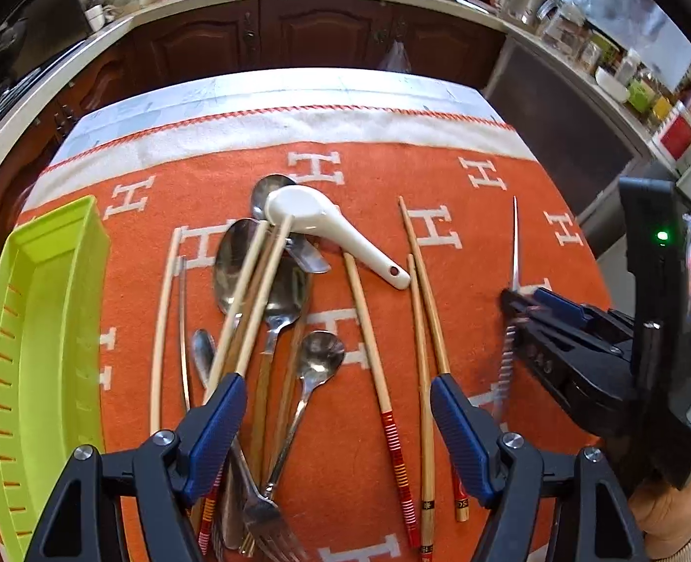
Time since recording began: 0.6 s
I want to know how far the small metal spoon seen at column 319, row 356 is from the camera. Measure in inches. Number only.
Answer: 6.6
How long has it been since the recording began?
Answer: 0.6 seconds
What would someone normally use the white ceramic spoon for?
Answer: It is normally used for eating soup or other liquid foods.
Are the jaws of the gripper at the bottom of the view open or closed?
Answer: The gripper's jaws are open.
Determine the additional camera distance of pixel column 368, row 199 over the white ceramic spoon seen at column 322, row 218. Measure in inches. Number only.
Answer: 1.6
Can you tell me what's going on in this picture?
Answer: Black grippers reach over a kitchen table where chopsticks, spoons and a fork lie on an orange cloth beside a lime green tray.
